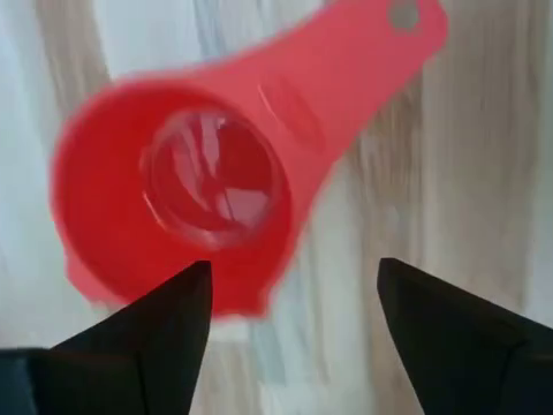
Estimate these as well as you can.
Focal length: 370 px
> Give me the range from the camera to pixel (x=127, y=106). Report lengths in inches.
Approx. 5.0 in
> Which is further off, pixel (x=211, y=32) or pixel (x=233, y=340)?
Pixel (x=233, y=340)
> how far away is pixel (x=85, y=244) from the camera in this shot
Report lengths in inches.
Approx. 5.3 in
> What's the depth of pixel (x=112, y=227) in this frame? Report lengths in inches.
Approx. 5.8 in
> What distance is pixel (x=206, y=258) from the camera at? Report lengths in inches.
Approx. 6.6 in
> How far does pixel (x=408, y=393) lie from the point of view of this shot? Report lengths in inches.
Approx. 7.8 in
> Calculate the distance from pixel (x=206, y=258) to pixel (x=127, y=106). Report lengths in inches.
Approx. 2.9 in
